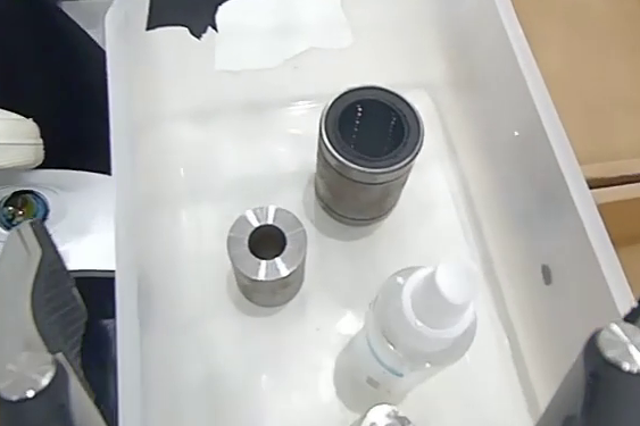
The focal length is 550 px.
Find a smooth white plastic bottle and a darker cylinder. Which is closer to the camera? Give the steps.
Smooth white plastic bottle: pixel (417, 327), depth ~ 18.3 cm
Darker cylinder: pixel (372, 132), depth ~ 29.5 cm
Compare the depths: 18.3 < 29.5
Answer: smooth white plastic bottle
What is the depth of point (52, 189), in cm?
55.2
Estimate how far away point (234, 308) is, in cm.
29.1
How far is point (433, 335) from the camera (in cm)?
18.3
